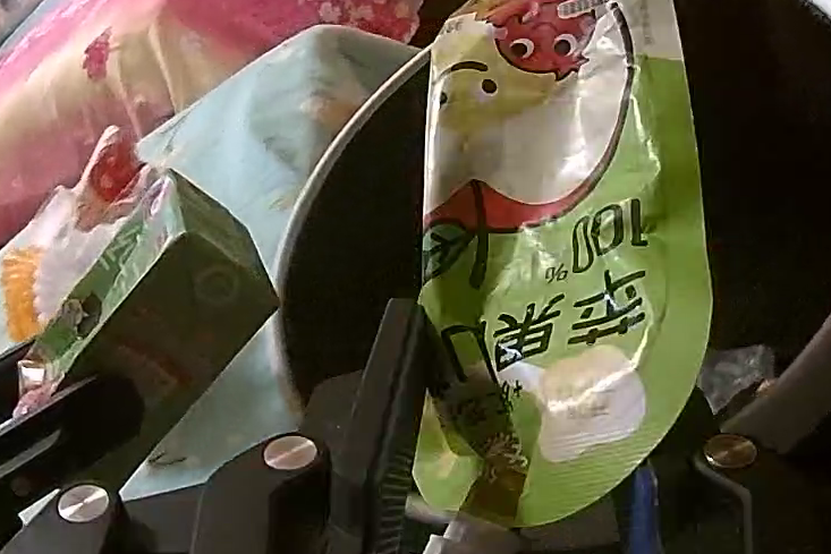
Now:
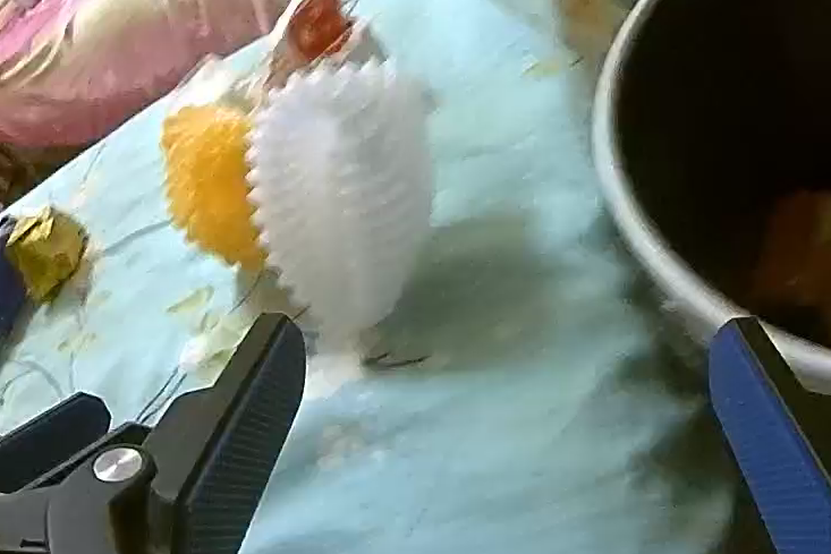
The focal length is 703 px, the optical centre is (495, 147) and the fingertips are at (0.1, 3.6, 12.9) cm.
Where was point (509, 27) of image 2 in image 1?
[265, 162]
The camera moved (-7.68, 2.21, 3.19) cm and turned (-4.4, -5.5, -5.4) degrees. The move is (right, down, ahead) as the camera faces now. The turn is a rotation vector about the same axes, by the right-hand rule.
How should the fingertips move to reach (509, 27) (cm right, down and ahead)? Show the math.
In image 1: (265, 162)
Lens distortion: small
Without the rotation = (265, 162) rotated by (4.4, 5.5, 5.4) degrees = (339, 90)
Shift in x = 339 - 509 = -170 px
Pixels from centre = 339 - 495 = -156 px
Depth = (focal length * move right - pixels from centre * move ahead) / shift = (703 * (-7.68) - (-156) * 3.19) / (-170) = (-5399.04 - (-497.64)) / (-170) = -4901.4 / (-170) = 28.8 cm
Right of the camera = (x - centre x) * depth / focal length = (509 - 495) * 28.8 / 703 = 0.6 cm
Down from the camera = (y - centre y) * depth / focal length = (27 - 147) * 28.8 / 703 = -4.9 cm
From the fingertips = (right, down, depth) - fingertips = (0.6, -4.9, 28.8) - (0.1, 3.6, 12.9) = (0.5, -8.5, 15.9) cm
Is that point where the fingertips would close? no
